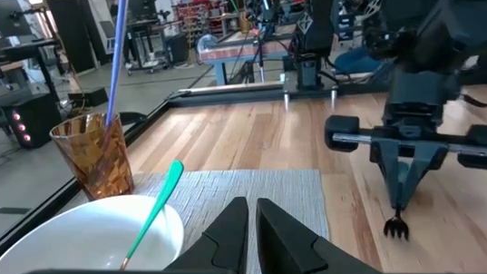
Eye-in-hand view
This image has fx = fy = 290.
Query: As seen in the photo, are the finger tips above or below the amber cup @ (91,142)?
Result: In the photo, the finger tips are below the amber cup @ (91,142).
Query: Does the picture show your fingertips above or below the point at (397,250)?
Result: In the picture, the fingertips are above the point at (397,250).
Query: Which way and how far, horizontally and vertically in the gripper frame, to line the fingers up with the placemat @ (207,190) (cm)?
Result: To line the gripper up with the placemat @ (207,190) in its own frame, it should move 4.3 cm to the left and 12.8 cm down.
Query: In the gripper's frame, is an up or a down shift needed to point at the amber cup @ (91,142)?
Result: In the end effector's frame, pointing straight at the amber cup @ (91,142) requires the gripper to move down.
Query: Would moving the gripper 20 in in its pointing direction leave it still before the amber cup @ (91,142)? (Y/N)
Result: N
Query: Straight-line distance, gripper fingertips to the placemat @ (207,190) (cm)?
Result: Right now, the placemat @ (207,190) is 32.1 cm from the gripper tips.
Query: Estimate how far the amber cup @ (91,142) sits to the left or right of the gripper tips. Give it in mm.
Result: Centering the tool tip on the amber cup @ (91,142) calls for a sideways translation of 189 mm to the left.
